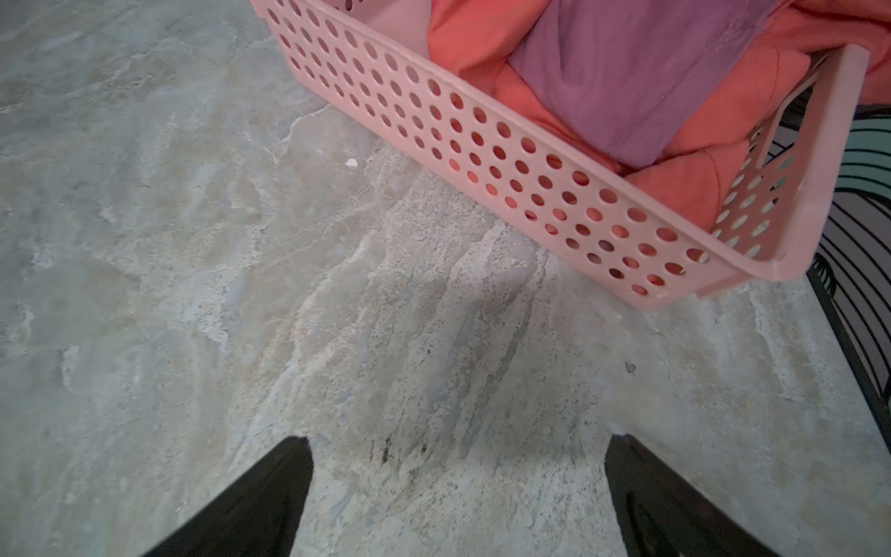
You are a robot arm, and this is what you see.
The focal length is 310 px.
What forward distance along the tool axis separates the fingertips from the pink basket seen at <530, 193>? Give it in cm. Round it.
12 cm
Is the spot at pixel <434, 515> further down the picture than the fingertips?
Yes
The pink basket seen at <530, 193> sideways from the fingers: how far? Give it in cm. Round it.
Right: 4 cm
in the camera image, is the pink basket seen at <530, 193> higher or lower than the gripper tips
Higher
